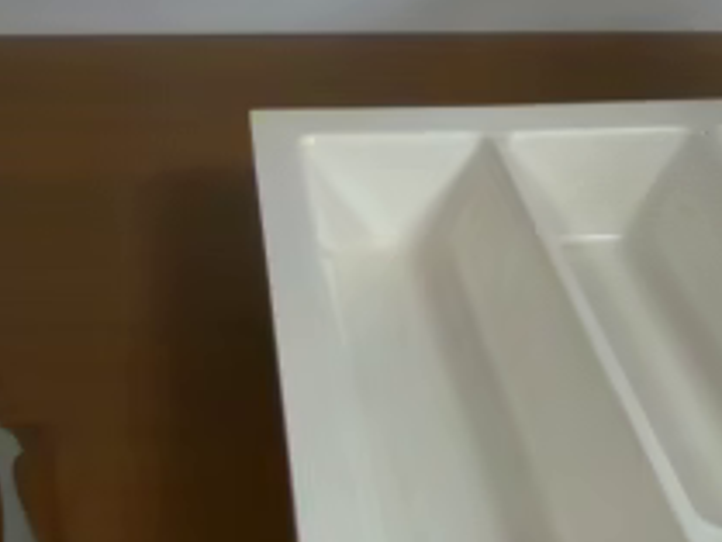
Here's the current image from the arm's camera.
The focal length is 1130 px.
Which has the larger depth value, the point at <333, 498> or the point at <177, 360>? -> the point at <177, 360>
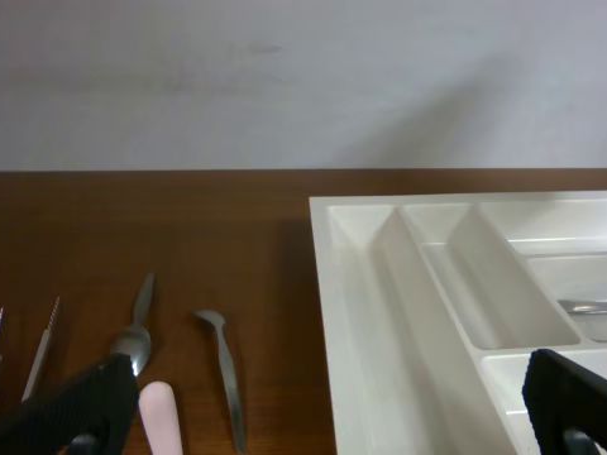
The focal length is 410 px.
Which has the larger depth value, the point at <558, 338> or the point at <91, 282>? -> the point at <91, 282>
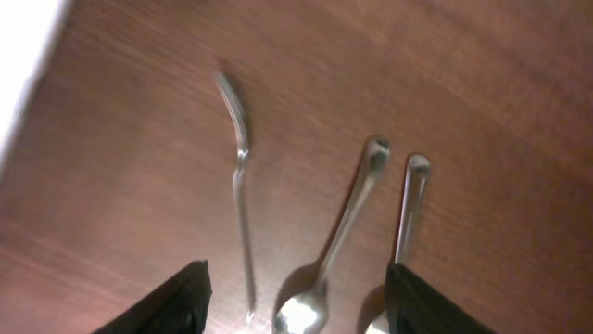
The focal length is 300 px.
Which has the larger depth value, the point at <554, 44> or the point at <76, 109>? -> the point at <554, 44>
